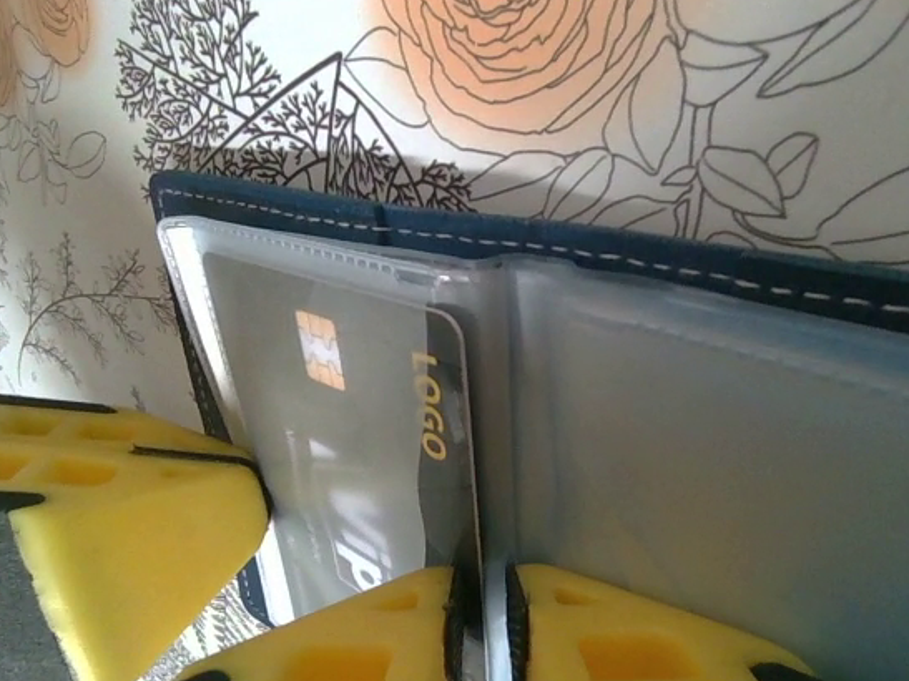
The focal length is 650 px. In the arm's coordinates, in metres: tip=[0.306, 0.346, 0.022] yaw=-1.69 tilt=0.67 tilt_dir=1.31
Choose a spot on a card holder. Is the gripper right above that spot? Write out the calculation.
Card holder: at (778, 470)
Going straight down, the gripper lands at: (486, 593)
Gap right in the picture ≈ 0.036 m
Gap up in the picture ≈ 0.031 m
Picture right, in the arm's axes = (cos(yaw), sin(yaw)) = (cos(-1.69), sin(-1.69)) = (-0.119, -0.993)
Picture up, in the arm's axes = (-sin(yaw), cos(yaw)) = (0.993, -0.119)
Move = gap right × picture right + gap up × picture up = 0.036 × (-0.119, -0.993) + 0.031 × (0.993, -0.119) = (0.026, -0.039) m
New position = tip + move = (0.306, 0.346) + (0.026, -0.039) = (0.332, 0.307) m
Distance to move = √(0.026² + (-0.039)²) = 0.047 m
Lined up (within 0.02 m)? 0.047 ≥ 0.02, so no
